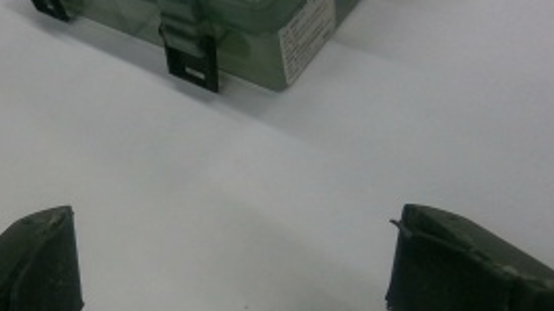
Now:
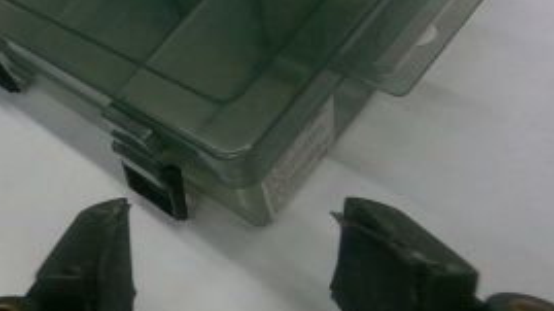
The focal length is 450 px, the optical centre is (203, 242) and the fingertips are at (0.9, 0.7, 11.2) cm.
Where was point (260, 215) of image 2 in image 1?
[277, 75]
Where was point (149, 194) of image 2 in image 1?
[188, 74]
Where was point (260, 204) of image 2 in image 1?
[277, 61]
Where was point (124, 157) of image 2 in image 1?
[169, 36]
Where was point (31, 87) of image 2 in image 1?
[79, 17]
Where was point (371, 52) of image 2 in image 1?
out of view
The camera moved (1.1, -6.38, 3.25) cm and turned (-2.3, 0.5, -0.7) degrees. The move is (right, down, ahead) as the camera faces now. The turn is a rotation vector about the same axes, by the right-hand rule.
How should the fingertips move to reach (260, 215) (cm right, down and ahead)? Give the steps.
In image 1: (277, 75)
Lens distortion: small
Without the rotation = (277, 75) rotated by (2.3, -0.5, 0.7) degrees = (276, 55)
Disparity in y = 55 - 215 = -160 px
Pixels from centre = 55 - 242 = -187 px
Depth = (focal length * move down - pixels from centre * move ahead) / disparity = (450 * (-6.38) - (-187) * 3.25) / (-160) = (-2871 - (-607.75)) / (-160) = -2263.25 / (-160) = 14.1 cm
Right of the camera = (x - centre x) * depth / focal length = (260 - 203) * 14.1 / 450 = 1.8 cm
Down from the camera = (y - centre y) * depth / focal length = (215 - 242) * 14.1 / 450 = -0.8 cm
From the fingertips = (right, down, depth) - fingertips = (1.8, -0.8, 14.1) - (0.9, 0.7, 11.2) = (0.9, -1.5, 2.9) cm
Between the fingers? no
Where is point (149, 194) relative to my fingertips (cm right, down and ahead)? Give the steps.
In image 1: (188, 74)
Lens distortion: small
Without the rotation = (188, 74) rotated by (2.3, -0.5, 0.7) degrees = (186, 53)
Disparity in y = 53 - 194 = -141 px
Pixels from centre = 53 - 242 = -189 px
Depth = (focal length * move down - pixels from centre * move ahead) / disparity = (450 * (-6.38) - (-189) * 3.25) / (-141) = (-2871 - (-614.25)) / (-141) = -2256.75 / (-141) = 16.0 cm
Right of the camera = (x - centre x) * depth / focal length = (149 - 203) * 16.0 / 450 = -1.9 cm
Down from the camera = (y - centre y) * depth / focal length = (194 - 242) * 16.0 / 450 = -1.7 cm
From the fingertips = (right, down, depth) - fingertips = (-1.9, -1.7, 16.0) - (0.9, 0.7, 11.2) = (-2.8, -2.4, 4.8) cm
Between the fingers? no
